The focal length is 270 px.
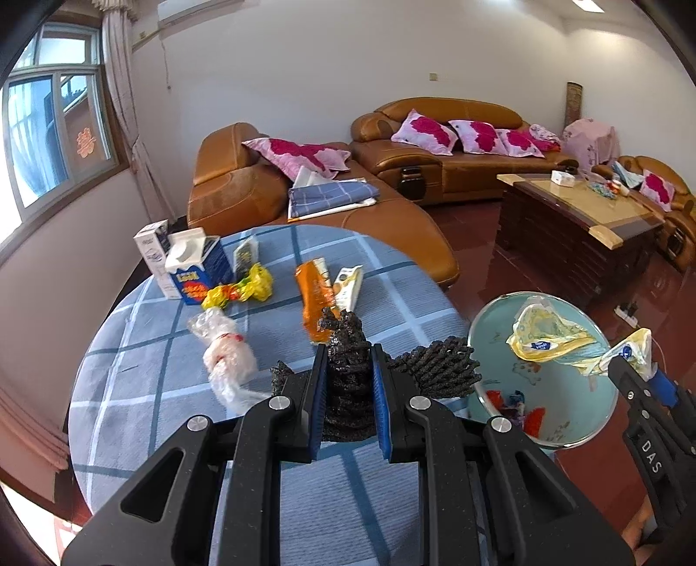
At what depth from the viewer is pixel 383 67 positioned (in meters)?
1.92

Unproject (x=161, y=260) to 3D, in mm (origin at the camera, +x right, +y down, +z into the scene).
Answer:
(-287, -40, 340)

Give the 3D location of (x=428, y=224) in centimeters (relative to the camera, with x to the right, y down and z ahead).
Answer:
(29.2, -22.6, 93.8)

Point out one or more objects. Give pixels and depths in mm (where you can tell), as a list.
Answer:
- clear crumpled bag (226, 361)
- blue carton (198, 270): 333 mm
- blue checked table (139, 374): 268 mm
- white wrapper (348, 285): 325 mm
- yellow-red wrapper (237, 289): 341 mm
- white box (152, 248): 327 mm

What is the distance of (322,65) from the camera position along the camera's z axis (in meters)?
1.82

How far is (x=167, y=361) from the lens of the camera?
0.941 feet

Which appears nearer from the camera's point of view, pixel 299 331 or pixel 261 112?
pixel 299 331

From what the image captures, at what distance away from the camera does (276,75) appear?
1.78 m

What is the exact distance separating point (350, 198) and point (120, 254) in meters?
1.76

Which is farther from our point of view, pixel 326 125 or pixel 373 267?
pixel 326 125

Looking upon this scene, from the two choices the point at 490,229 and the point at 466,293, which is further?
the point at 490,229

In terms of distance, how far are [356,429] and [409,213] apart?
0.99 m

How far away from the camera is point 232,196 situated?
103.3cm

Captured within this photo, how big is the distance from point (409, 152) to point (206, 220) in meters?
1.35

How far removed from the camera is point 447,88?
2.13m

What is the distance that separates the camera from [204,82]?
1.62 meters

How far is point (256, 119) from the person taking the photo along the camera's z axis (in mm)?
1989

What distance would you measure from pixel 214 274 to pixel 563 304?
50.4 cm
